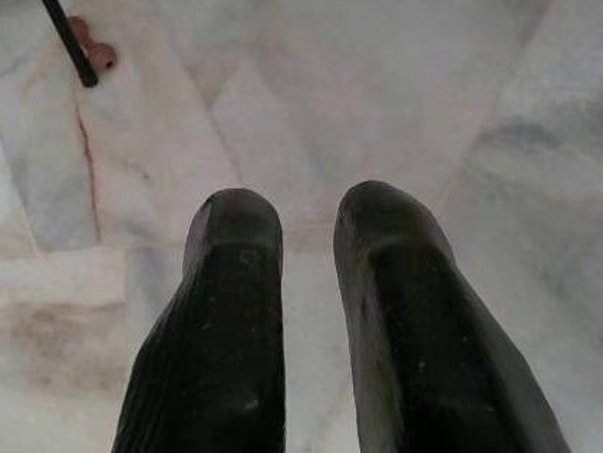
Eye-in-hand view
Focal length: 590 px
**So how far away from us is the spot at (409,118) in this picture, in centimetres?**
Roughly 70.2 centimetres from the viewpoint.

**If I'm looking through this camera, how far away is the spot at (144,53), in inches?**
That's 31.7 inches.

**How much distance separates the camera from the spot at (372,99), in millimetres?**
I'd say 717 millimetres.

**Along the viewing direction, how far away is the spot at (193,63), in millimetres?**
Roughly 783 millimetres.

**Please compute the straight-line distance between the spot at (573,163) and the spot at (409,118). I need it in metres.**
I'd say 0.186 metres.

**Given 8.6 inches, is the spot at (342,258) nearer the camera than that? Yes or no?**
yes

